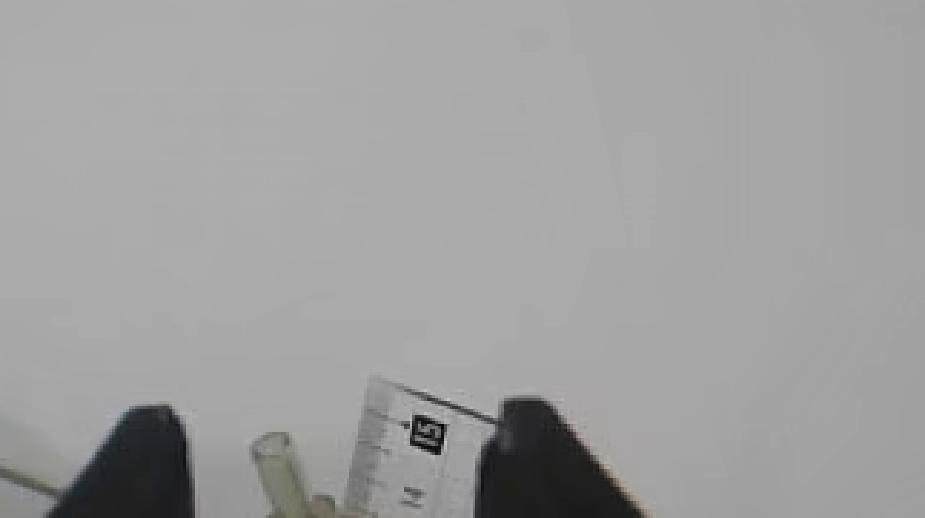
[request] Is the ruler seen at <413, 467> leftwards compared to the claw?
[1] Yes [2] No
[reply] 2
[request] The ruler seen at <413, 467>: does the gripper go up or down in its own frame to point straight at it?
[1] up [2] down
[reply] 2
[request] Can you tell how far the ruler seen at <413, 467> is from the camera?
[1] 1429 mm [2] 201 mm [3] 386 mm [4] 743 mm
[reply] 2
